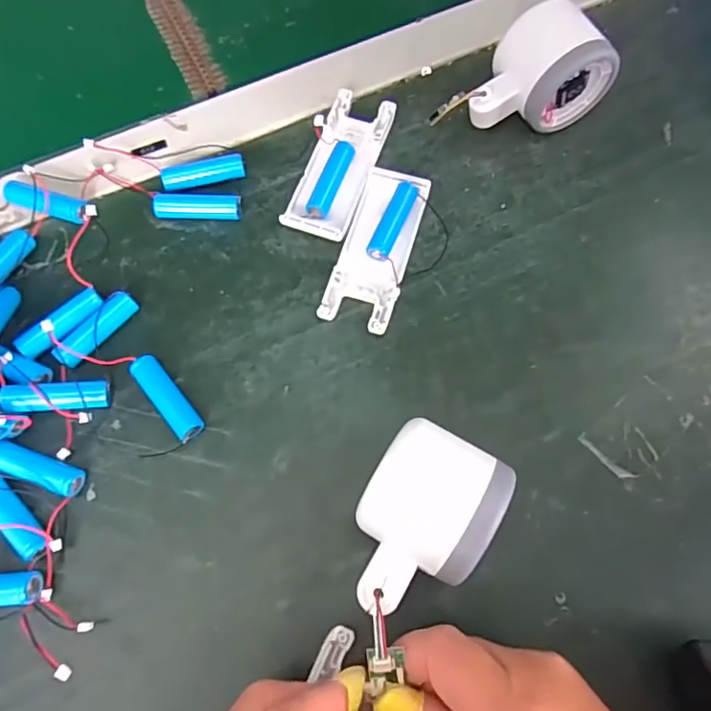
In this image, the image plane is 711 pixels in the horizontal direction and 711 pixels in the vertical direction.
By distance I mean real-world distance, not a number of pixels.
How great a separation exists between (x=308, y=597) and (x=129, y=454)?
11.8 centimetres

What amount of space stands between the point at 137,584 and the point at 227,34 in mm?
365

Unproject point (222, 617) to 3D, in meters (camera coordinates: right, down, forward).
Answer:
(-0.064, 0.127, 0.267)

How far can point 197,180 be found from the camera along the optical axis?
34.1 centimetres

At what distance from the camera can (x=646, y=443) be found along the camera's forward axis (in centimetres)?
29.2

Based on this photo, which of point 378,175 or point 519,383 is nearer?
point 519,383

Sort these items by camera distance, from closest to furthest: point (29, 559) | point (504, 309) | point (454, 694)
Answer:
point (454, 694), point (29, 559), point (504, 309)

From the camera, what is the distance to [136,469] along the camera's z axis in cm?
28.8

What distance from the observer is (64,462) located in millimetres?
284

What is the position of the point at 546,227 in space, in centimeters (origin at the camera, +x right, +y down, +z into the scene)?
(11.8, -7.9, 34.0)

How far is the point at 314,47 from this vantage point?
40.3 cm

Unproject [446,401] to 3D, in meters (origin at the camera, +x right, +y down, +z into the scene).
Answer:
(0.049, 0.025, 0.300)

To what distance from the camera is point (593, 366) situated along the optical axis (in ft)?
1.013

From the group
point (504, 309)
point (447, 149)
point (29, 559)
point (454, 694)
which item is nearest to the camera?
point (454, 694)

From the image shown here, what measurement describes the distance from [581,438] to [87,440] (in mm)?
262

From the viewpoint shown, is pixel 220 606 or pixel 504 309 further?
pixel 504 309

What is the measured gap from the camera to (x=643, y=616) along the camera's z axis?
0.860 feet

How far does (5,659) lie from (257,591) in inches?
4.67

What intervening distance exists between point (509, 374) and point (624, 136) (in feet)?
0.624

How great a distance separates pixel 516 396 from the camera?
30.3 cm

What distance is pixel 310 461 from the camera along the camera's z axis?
291 mm

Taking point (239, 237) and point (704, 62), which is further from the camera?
point (704, 62)

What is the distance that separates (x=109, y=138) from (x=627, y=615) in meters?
0.399
